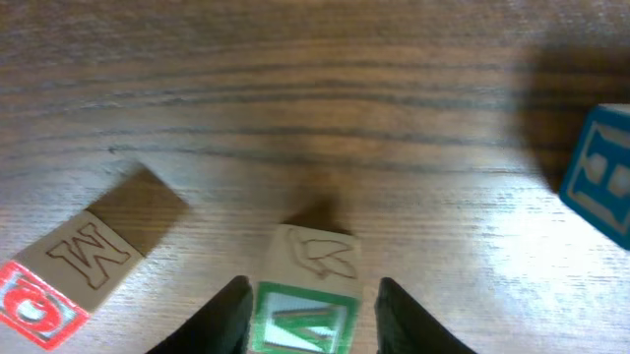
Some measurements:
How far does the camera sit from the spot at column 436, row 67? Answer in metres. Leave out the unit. 0.091
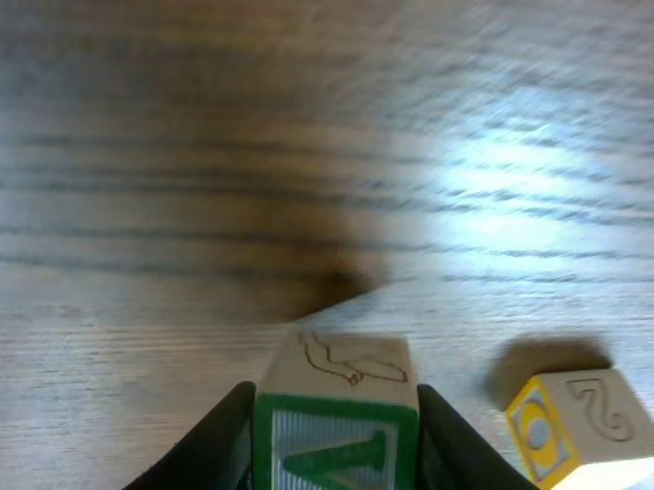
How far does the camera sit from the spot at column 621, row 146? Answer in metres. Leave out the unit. 0.083
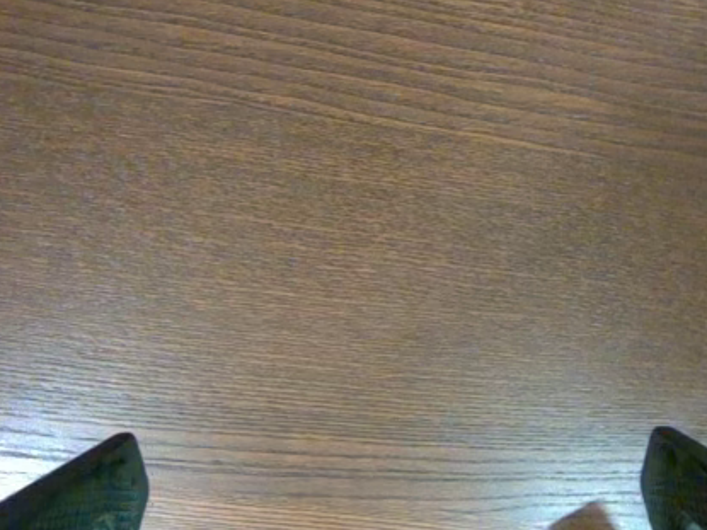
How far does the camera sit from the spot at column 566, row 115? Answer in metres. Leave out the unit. 0.220
